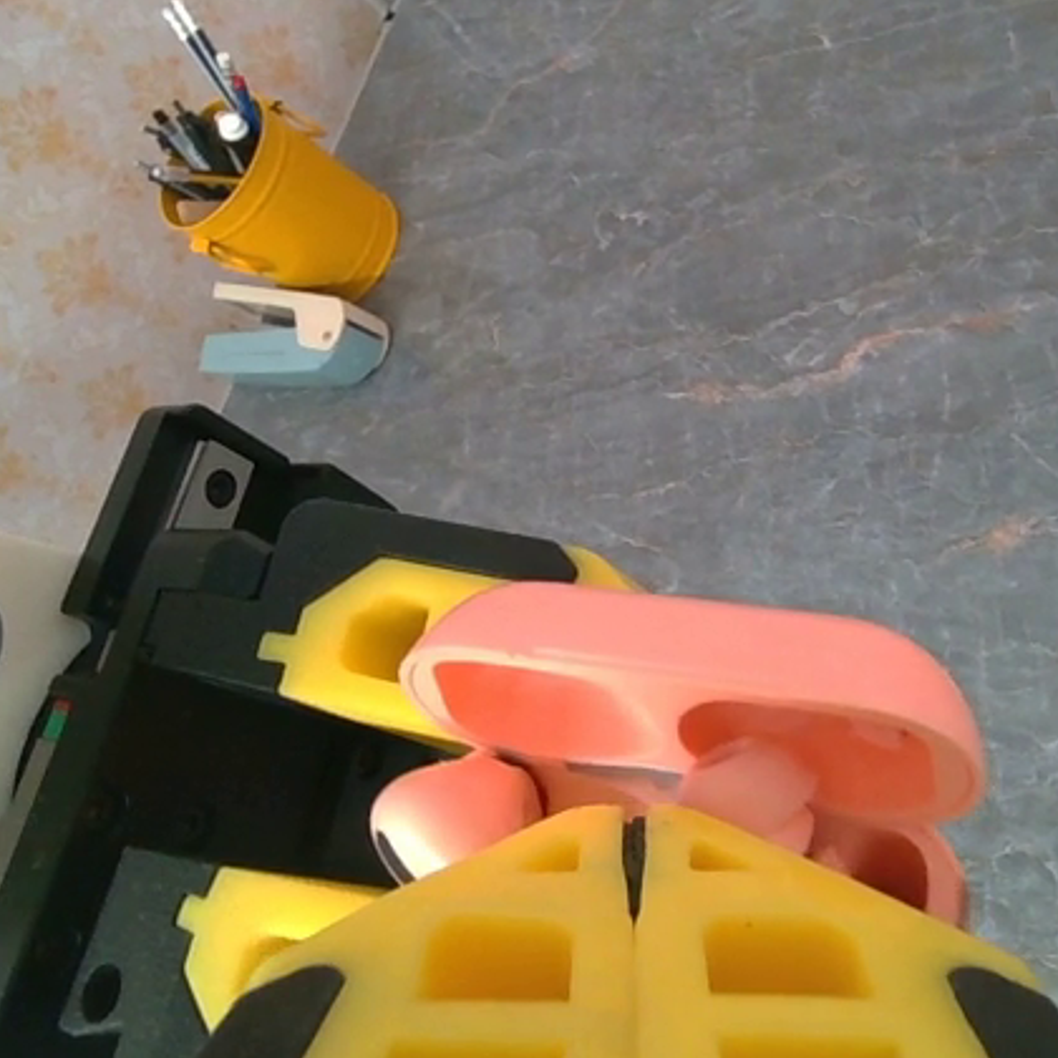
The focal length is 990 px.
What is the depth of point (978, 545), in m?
0.41
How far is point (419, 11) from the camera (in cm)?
72.8
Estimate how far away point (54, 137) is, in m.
0.64
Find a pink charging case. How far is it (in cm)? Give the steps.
Position in the image: (636, 701)
Edge pixels: (421, 640), (981, 792)
Size in pixels = sqrt((981 - 421)**2 + (792 - 640)**2) = 580 px
Physical size ~ 5.9 cm
Depth = focal length * physical size / size in pixels = 990 * 5.9 / 580 = 10.1 cm
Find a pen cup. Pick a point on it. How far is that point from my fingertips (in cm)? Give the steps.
Where the fingertips would meet: at (646, 855), depth ~ 9.3 cm
Pen cup: at (306, 222), depth ~ 60.3 cm
Forward = object depth - fingertip depth = 60.3 - 9.3 = 51.0 cm
Right of the fingertips ~ -20.7 cm
Down from the fingertips ~ -19.7 cm
Straight-line distance = sqrt(forward**2 + right**2 + down**2) = sqrt(51.0**2 + (-20.7)**2 + (-19.7)**2) = 58.5 cm
